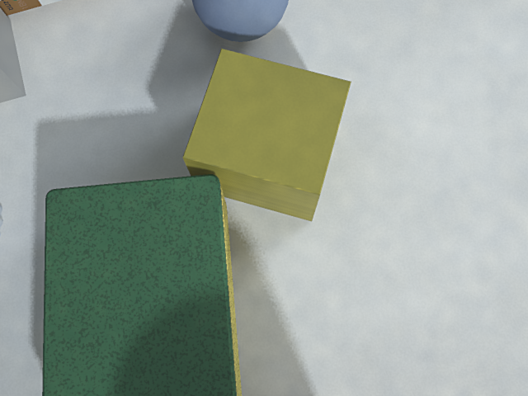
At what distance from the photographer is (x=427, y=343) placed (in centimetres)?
21.3

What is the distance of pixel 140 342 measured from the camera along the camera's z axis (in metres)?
0.18

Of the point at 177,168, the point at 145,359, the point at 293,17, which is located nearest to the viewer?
the point at 145,359

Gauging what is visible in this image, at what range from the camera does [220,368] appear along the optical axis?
176 mm

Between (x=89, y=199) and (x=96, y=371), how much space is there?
5.9cm

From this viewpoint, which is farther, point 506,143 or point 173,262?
point 506,143

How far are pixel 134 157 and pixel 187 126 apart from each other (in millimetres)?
27

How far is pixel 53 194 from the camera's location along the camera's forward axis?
19.3cm

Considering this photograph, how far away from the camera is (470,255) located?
222 mm

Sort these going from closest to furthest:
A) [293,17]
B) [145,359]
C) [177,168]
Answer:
1. [145,359]
2. [177,168]
3. [293,17]

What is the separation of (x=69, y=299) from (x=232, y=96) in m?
0.09

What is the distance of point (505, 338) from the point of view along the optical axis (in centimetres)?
21.3

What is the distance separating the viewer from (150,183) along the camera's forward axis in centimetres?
19.4

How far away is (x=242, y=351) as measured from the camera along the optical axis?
21.3cm

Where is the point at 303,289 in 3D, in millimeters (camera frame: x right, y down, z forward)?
(16, 37, 219)

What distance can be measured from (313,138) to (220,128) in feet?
0.11

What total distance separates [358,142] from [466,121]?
0.161 feet

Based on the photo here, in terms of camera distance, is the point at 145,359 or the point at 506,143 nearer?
the point at 145,359

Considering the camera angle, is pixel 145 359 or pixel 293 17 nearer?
pixel 145 359

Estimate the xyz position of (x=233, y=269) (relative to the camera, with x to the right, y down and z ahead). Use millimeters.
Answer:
(-12, 29, 222)

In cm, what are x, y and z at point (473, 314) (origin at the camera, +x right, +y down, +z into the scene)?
(8.4, 4.7, 21.5)

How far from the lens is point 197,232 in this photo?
189 millimetres
